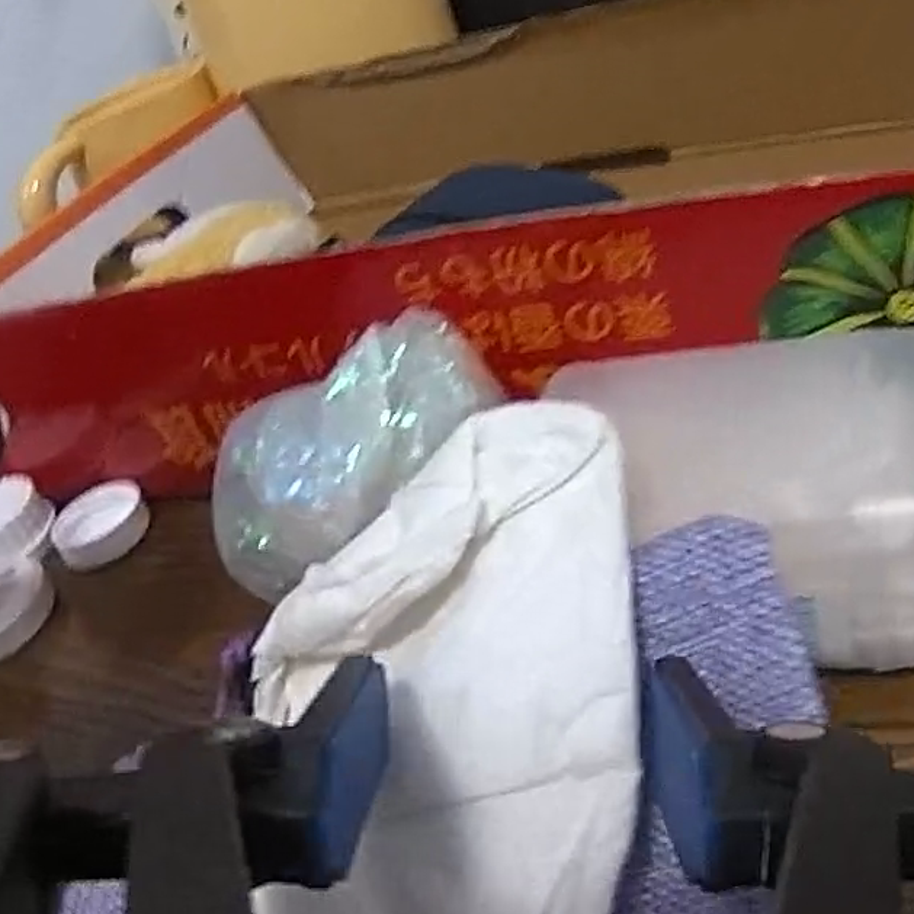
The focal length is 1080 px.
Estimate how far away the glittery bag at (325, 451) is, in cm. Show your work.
Actual span ≈ 6.5 cm
Opposite edges: (217, 542), (461, 338)
Apparent span = √((461 − 217)² + (542 − 338)²) = 318 px
Distance from the camera = focal length × actual span ÷ apparent span = 1080 × 6.5 ÷ 318 = 22.1 cm
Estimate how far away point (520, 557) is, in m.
0.151
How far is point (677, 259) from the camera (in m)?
0.217
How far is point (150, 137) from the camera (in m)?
0.556
